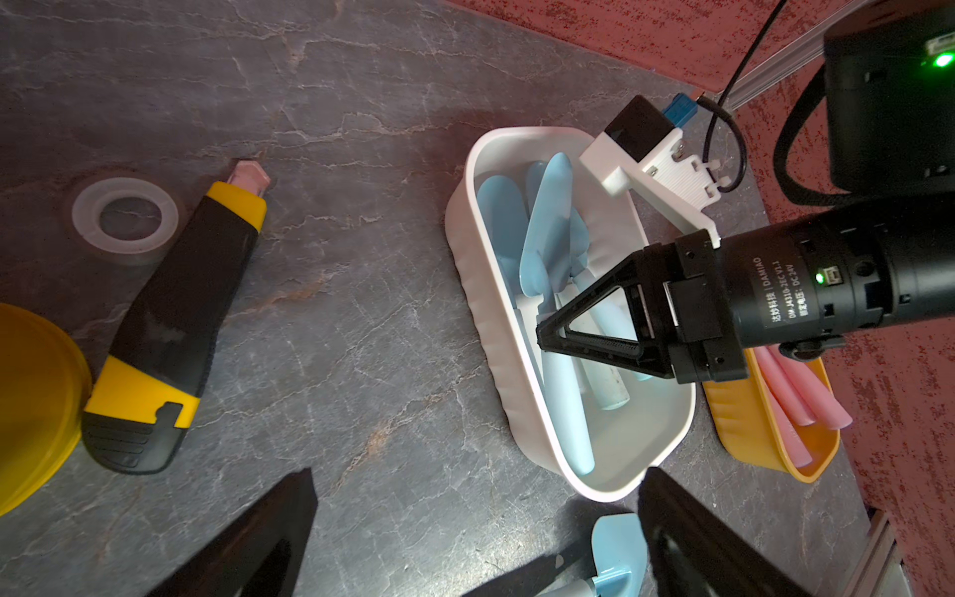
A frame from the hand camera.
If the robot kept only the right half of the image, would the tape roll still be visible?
no
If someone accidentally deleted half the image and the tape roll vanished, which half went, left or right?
left
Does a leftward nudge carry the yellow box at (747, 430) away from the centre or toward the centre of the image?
toward the centre
